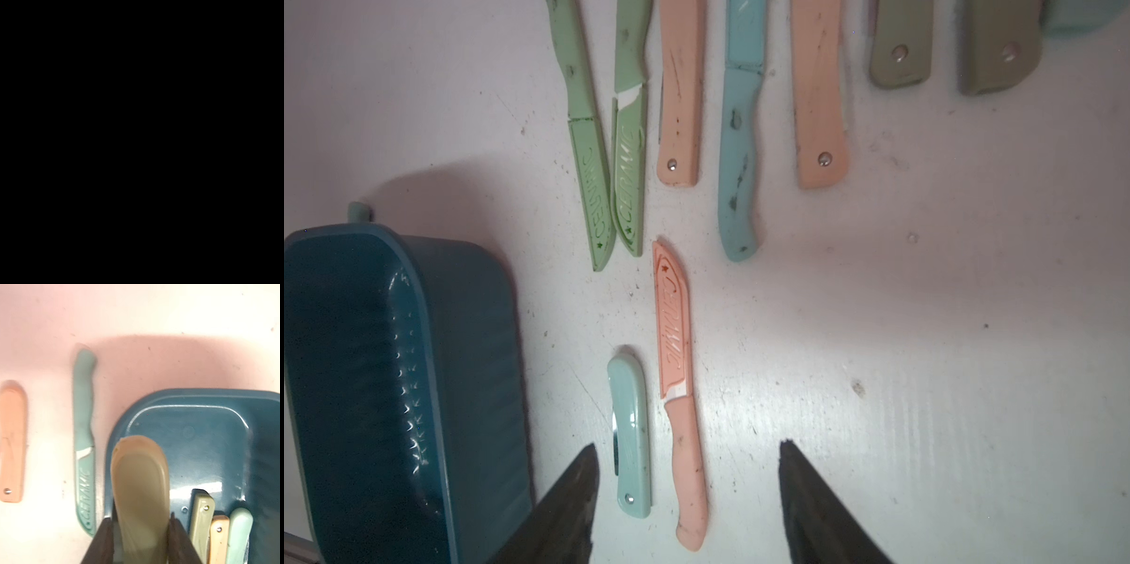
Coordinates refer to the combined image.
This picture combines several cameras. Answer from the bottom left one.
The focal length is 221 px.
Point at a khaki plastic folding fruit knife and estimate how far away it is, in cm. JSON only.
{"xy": [139, 485], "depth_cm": 8.8}
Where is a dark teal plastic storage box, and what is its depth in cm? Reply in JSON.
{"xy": [215, 443], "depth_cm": 22.3}
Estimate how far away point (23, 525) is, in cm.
21.2
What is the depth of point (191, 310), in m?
0.21
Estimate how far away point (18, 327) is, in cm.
19.3
